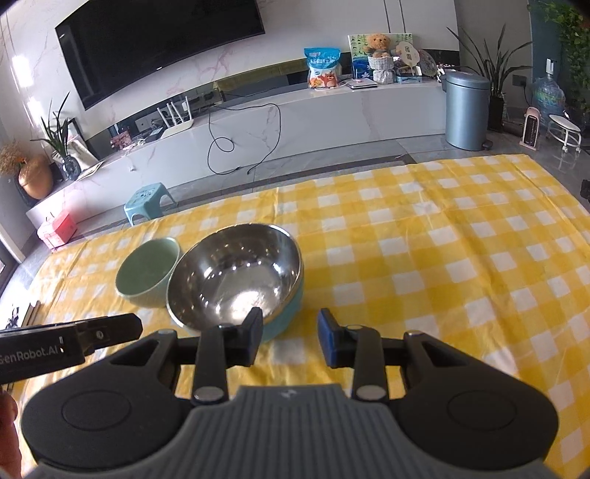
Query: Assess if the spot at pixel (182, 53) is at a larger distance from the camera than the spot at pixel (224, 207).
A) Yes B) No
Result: A
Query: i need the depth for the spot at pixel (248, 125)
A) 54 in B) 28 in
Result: A
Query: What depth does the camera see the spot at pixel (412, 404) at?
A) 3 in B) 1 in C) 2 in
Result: C
